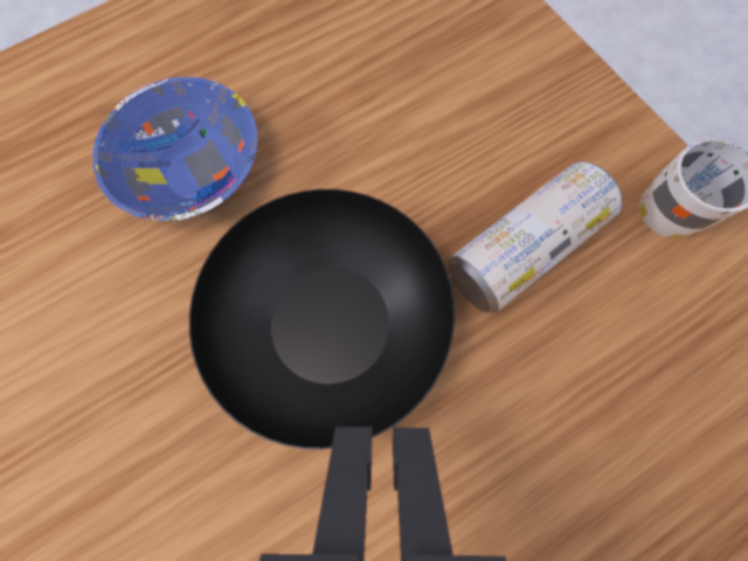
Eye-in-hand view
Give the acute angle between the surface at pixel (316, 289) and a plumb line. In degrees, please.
90 degrees.
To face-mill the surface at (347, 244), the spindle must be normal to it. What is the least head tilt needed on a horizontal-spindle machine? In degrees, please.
55 degrees.
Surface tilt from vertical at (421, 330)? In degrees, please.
50 degrees.
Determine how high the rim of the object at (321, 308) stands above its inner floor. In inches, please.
2.0 inches.
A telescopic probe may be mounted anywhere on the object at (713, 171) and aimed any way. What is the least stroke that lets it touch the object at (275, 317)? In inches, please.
7.1 inches.
